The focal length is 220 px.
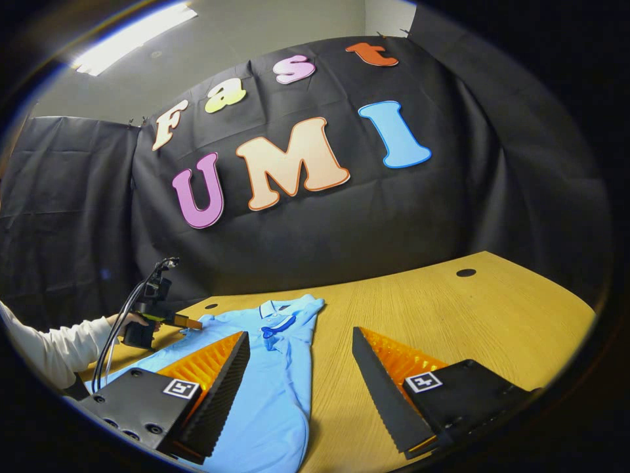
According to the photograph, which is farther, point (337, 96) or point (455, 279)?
point (337, 96)

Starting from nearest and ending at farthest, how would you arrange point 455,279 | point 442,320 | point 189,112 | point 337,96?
point 442,320 < point 455,279 < point 337,96 < point 189,112

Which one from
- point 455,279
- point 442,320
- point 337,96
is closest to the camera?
point 442,320

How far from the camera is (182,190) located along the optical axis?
76.0cm

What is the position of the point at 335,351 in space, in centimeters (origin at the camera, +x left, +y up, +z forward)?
(-3.6, -20.8, 29.1)

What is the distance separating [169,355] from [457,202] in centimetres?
92.7

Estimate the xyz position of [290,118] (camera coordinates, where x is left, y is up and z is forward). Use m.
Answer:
(0.084, 0.515, 0.683)

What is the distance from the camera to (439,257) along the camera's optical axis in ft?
1.987

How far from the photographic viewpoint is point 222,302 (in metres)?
0.701

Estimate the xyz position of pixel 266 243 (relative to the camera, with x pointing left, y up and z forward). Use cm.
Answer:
(17.3, -2.7, 72.9)

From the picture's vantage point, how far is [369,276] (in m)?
0.673

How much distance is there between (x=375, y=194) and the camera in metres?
0.632

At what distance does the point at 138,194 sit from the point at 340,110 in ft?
3.640

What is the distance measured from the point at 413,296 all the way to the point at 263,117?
2.841 ft

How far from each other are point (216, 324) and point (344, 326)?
34.3 centimetres

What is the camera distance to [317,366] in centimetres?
25.5

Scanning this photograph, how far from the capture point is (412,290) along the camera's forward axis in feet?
1.482

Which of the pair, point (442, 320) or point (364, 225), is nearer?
point (442, 320)

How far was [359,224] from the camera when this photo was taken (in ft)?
2.141

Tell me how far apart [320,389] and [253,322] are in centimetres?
32.2

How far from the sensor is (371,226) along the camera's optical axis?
645 mm

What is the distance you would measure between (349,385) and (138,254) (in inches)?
47.43

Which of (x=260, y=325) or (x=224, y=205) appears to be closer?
(x=260, y=325)
